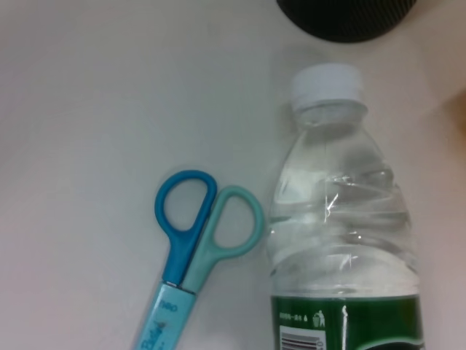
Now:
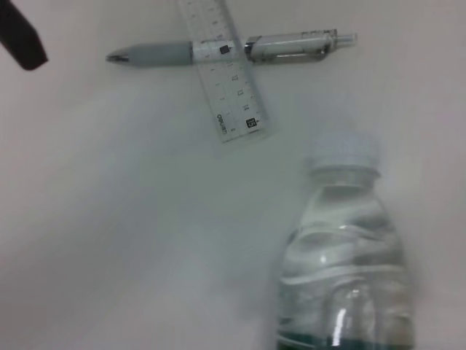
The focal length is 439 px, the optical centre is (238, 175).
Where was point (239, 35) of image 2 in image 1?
out of view
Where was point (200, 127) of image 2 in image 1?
out of view
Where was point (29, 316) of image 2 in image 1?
out of view
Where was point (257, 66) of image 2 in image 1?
out of view
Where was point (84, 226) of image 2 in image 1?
out of view
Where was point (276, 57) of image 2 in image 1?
out of view
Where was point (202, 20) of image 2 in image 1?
out of view
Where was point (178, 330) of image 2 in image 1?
out of view
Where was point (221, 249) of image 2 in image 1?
out of view
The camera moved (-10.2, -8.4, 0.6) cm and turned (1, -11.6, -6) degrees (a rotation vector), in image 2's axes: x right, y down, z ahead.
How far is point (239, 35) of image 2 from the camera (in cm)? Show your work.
Match in image 1: out of view, so can't triangulate
Depth ≈ 26.6 cm
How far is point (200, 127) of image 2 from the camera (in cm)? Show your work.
Match in image 1: out of view, so can't triangulate
Depth ≈ 26.1 cm
